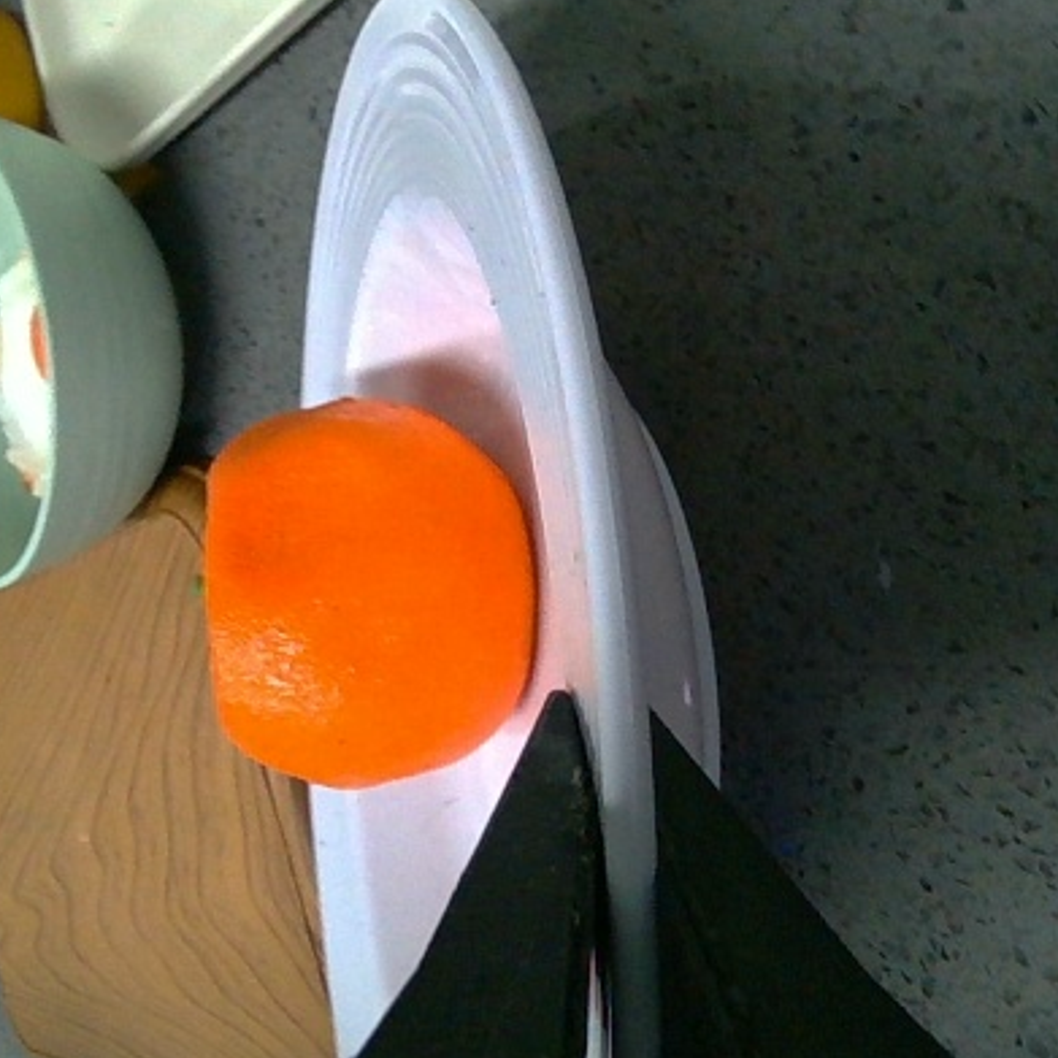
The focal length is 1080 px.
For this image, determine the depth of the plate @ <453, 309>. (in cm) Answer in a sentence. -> The plate @ <453, 309> has a depth from the camera of 18.0 centimetres.
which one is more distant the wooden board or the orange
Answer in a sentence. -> Comparing the orange and the wooden board, the more distant object is the wooden board.
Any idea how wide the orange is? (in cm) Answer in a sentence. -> The estimated width of the orange is 4.9 centimetres.
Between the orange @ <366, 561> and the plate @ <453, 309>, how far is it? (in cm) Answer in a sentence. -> Taking depth into account, the plate @ <453, 309> and the orange @ <366, 561> are 5.0 centimetres apart.
